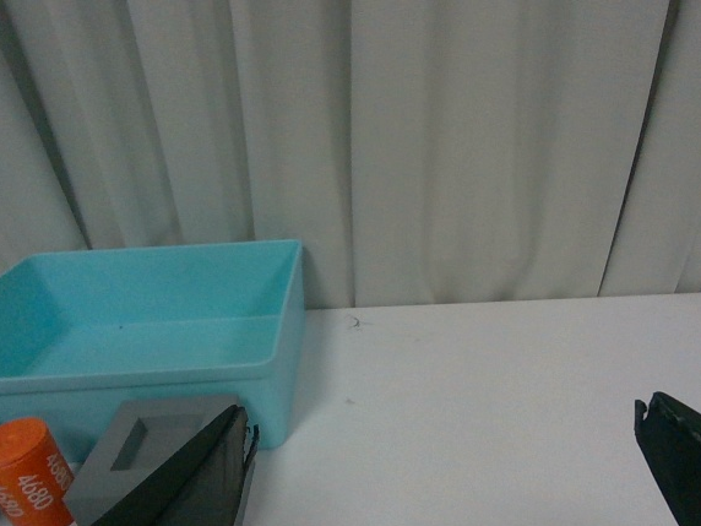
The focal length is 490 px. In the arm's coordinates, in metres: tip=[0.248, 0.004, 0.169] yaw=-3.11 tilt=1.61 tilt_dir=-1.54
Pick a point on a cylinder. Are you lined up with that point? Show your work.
Cylinder: at (32, 475)
Spot straight below the gripper: below the image
Error right in the image ≈ -0.260 m
Error up in the image ≈ 0.163 m
Image right, in the arm's axes = (cos(yaw), sin(yaw)) = (cos(-3.11), sin(-3.11)) = (-1.000, -0.032)
Image up, in the arm's axes = (-sin(yaw), cos(yaw)) = (0.032, -1.000)
Move = error right * image right + error up * image up = -0.260 * (-1.000, -0.032) + 0.163 * (0.032, -1.000) = (0.265, -0.155) m
Target = tip + move = (0.248, 0.004) + (0.265, -0.155) = (0.513, -0.151) m
Distance to move = sqrt(0.265^2 + (-0.155)^2) = 0.307 m
Lined up (within 0.02 m)? 0.307 >= 0.02, so no
